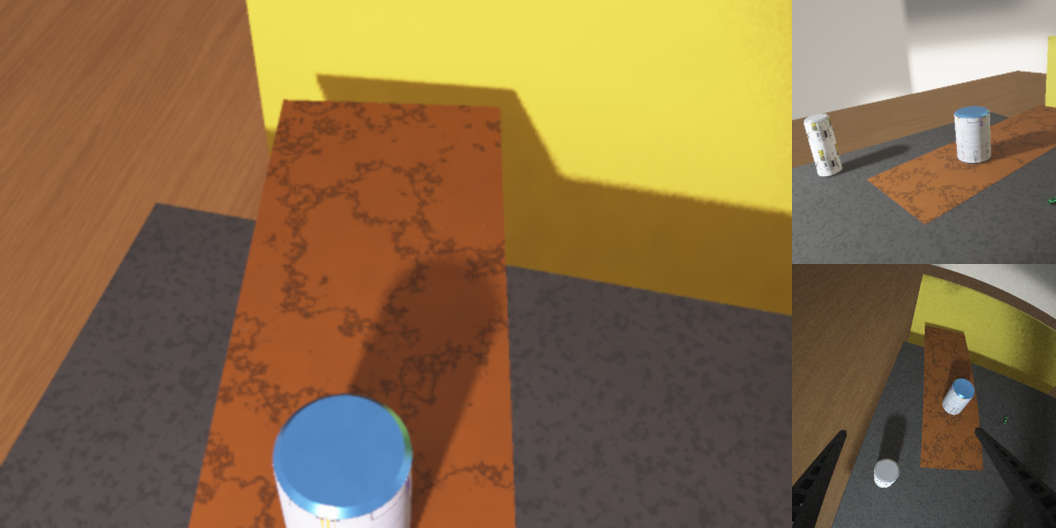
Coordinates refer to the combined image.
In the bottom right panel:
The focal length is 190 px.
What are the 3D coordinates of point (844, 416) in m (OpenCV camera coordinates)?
(-0.645, 0.166, 1.448)

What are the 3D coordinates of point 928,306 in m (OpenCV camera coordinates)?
(0.030, -0.454, 0.893)

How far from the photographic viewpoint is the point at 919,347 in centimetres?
77.5

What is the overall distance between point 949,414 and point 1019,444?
0.965 ft

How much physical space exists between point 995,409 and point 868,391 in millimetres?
1210

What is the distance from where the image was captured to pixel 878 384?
169.7cm

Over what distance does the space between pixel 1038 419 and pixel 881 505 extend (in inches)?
27.79

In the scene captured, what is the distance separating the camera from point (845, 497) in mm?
417

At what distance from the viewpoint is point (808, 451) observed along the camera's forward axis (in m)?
1.214

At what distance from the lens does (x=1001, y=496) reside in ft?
1.700

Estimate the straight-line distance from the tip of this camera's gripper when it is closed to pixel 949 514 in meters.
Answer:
0.467

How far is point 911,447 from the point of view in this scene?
54.2 centimetres

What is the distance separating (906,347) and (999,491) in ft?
2.087

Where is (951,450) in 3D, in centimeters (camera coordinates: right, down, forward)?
(8.7, 16.6, 56.5)

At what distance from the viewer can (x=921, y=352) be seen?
762 millimetres

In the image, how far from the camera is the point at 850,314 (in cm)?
217.1

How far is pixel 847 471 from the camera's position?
122.4cm

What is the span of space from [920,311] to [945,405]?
56.5 centimetres

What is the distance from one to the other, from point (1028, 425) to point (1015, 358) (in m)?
0.495
